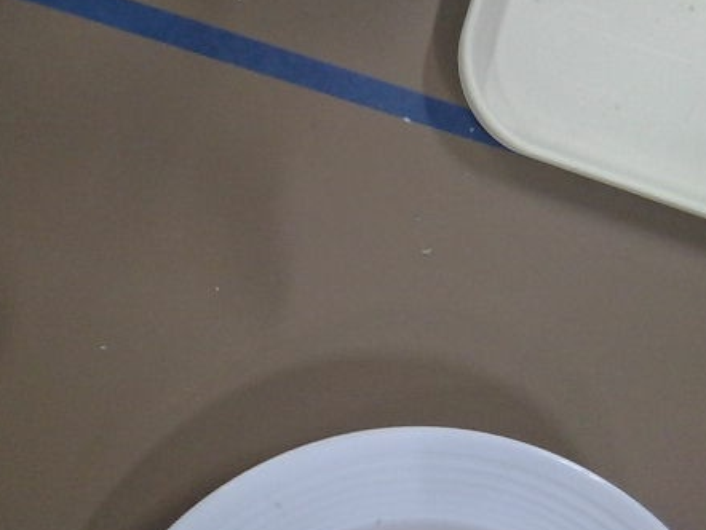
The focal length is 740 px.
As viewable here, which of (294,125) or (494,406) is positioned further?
(494,406)

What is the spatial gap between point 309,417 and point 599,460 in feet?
0.380

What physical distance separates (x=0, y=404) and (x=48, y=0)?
0.133m

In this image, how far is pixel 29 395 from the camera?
24.1cm

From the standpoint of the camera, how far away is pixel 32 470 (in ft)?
0.793

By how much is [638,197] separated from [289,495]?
0.561 feet

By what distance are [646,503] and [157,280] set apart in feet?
0.677

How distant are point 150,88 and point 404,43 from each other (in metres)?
0.090

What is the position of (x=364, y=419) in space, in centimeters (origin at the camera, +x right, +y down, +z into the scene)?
(0.4, 5.5, 26.6)

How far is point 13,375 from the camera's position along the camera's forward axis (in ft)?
0.786

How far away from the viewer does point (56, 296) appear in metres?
0.242

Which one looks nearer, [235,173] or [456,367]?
[235,173]

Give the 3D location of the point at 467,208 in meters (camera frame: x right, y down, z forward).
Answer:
(0.042, -0.021, 0.273)

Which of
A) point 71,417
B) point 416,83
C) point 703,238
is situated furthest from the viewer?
point 703,238

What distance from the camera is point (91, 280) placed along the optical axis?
24.4 centimetres

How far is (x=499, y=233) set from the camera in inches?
10.86

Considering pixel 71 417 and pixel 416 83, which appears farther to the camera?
pixel 416 83

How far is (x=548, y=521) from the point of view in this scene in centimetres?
25.1

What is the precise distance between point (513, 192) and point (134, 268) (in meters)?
0.139

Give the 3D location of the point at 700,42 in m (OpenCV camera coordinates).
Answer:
(0.132, -0.085, 0.289)

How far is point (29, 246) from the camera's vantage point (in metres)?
0.239

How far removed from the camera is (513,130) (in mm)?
269

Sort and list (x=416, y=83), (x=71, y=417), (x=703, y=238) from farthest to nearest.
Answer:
(x=703, y=238)
(x=416, y=83)
(x=71, y=417)
